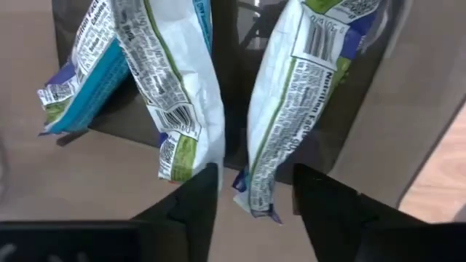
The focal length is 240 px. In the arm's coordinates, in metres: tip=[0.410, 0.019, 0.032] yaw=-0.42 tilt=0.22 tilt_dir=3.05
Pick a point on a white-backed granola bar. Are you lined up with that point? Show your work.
White-backed granola bar: pixel (280, 116)
Going straight down, the gripper lands at: (257, 172)
Gap right in the picture ≈ 0.008 m
Gap up in the picture ≈ 0.028 m
Picture right, in the arm's axes = (cos(yaw), sin(yaw)) = (cos(-0.42), sin(-0.42)) = (0.913, -0.408)
Picture up, in the arm's axes = (-sin(yaw), cos(yaw)) = (0.408, 0.913)
Move = gap right × picture right + gap up × picture up = 0.008 × (0.913, -0.408) + 0.028 × (0.408, 0.913) = (0.019, 0.022) m
Target = tip + move = (0.410, 0.019) + (0.019, 0.022) = (0.429, 0.041) m
Distance to move = √(0.019² + 0.022²) = 0.029 m
Lined up (within 0.02 m)? 0.029 ≥ 0.02, so no
